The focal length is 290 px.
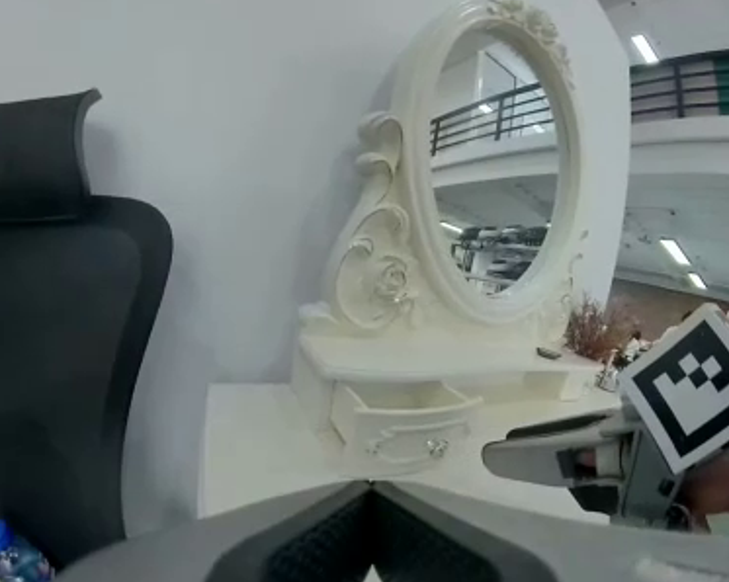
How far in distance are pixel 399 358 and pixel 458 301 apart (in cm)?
17.8

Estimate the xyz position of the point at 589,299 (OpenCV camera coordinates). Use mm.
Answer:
(662, 8, 754)

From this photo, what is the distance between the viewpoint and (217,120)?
393 mm

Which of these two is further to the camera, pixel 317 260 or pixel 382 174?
pixel 317 260

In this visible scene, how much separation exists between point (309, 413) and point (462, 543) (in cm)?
31.3

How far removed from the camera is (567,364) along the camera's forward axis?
555mm

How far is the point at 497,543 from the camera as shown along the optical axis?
0.05 m

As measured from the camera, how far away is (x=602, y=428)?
0.466ft

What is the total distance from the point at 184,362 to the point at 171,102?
1.292 ft

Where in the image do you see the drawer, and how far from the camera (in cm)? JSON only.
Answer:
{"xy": [401, 416], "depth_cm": 26.3}

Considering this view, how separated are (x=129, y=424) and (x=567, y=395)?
869 mm

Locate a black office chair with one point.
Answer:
(30,358)

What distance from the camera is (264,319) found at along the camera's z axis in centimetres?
45.4

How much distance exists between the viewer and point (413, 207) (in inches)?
17.02

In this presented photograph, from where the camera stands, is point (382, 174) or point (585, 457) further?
point (382, 174)

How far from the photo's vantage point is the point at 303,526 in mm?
64

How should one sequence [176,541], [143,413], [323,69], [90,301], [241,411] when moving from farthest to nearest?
[323,69]
[143,413]
[241,411]
[90,301]
[176,541]

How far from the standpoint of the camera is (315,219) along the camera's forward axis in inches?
18.47

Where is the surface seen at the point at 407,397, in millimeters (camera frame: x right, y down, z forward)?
(54, 131, 346)
